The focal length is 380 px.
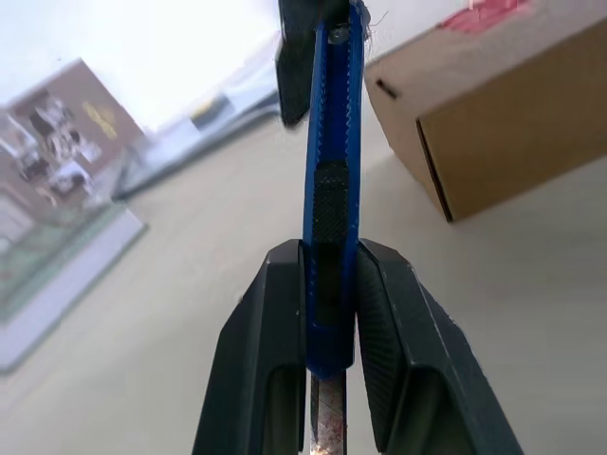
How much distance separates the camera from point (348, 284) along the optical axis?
0.280ft

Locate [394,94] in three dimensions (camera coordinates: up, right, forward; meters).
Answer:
(0.070, 0.047, 0.194)

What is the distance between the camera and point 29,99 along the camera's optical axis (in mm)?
541

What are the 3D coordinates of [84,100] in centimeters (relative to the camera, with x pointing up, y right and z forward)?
(20.5, -34.7, 58.7)

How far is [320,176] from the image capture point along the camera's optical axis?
0.10 metres

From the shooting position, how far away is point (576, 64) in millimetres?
147

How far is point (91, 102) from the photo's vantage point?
1.944ft

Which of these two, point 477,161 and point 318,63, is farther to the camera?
point 477,161

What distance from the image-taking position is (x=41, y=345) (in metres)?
0.33

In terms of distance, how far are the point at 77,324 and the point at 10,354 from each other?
8.0 cm

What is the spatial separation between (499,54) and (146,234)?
0.36 m

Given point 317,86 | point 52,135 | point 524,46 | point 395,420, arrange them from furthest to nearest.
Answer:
1. point 52,135
2. point 524,46
3. point 317,86
4. point 395,420

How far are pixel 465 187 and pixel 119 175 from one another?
0.59 meters

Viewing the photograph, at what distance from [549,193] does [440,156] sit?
0.05 m

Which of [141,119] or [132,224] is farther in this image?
[141,119]

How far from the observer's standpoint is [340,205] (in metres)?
0.09

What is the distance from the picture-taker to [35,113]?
546mm

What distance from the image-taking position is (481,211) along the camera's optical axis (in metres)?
0.18

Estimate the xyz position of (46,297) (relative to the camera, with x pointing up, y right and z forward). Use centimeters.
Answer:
(-6.5, -24.2, 34.8)

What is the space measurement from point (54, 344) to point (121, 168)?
376 millimetres

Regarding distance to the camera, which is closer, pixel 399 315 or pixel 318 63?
pixel 399 315

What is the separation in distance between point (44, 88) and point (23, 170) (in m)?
0.13

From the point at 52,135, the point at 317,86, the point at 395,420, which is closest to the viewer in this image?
the point at 395,420
